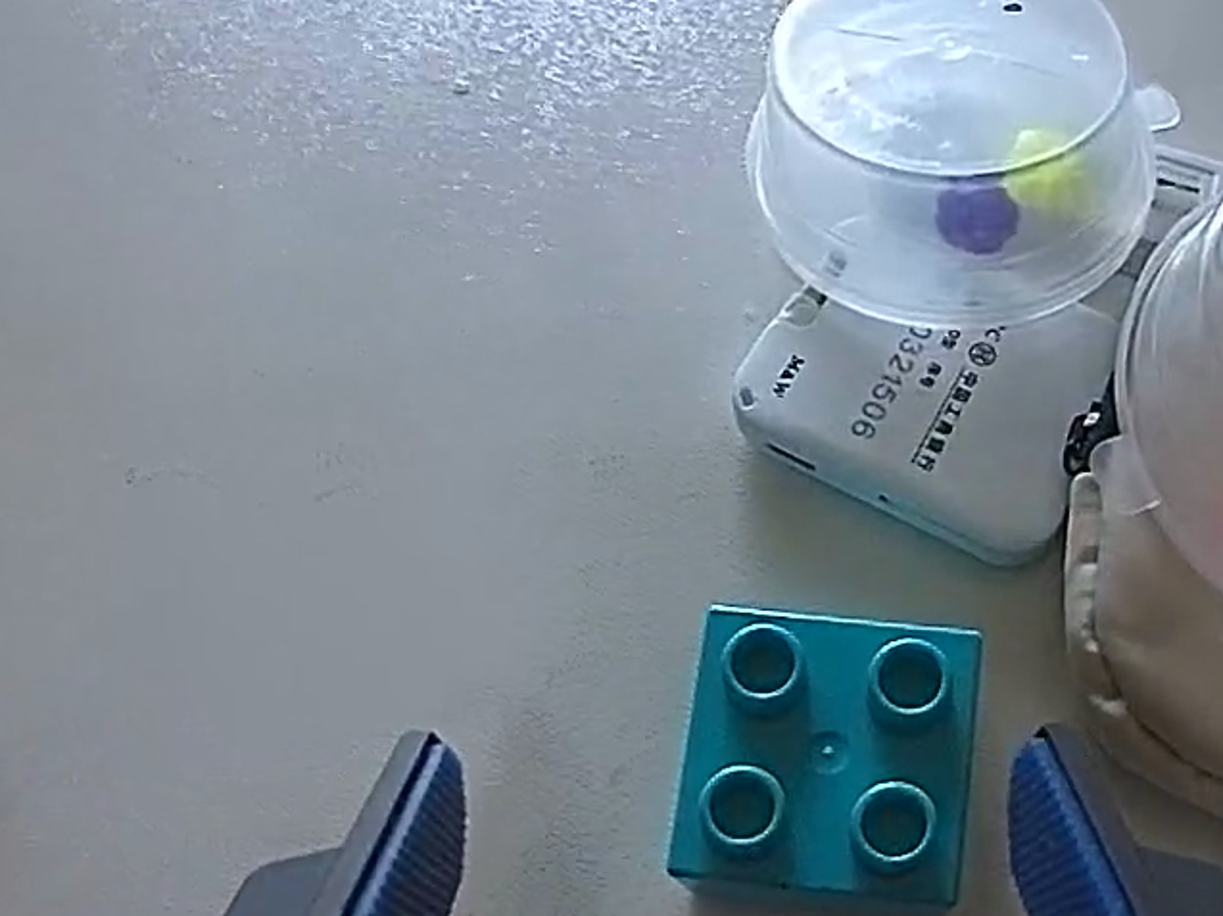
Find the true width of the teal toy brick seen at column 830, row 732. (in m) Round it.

0.03 metres

